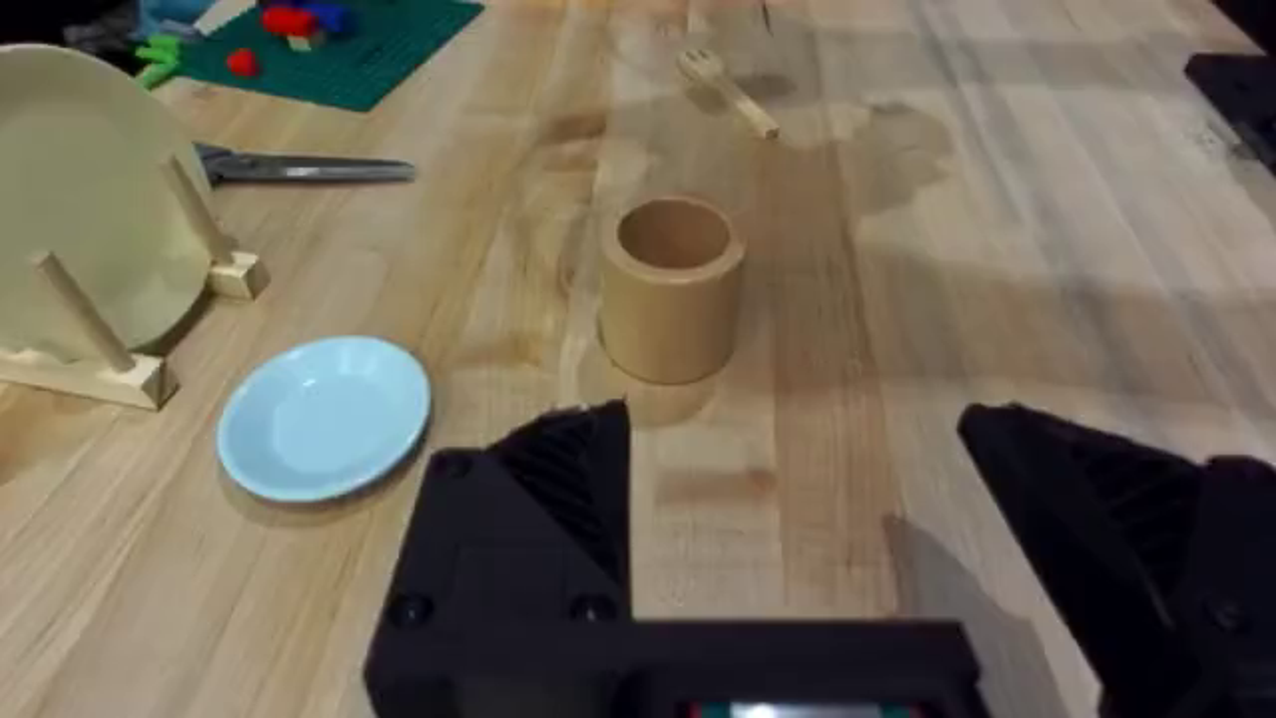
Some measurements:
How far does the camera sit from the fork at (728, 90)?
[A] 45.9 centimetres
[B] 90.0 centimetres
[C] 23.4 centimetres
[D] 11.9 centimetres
[A]

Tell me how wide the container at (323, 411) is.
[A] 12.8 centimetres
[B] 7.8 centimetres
[B]

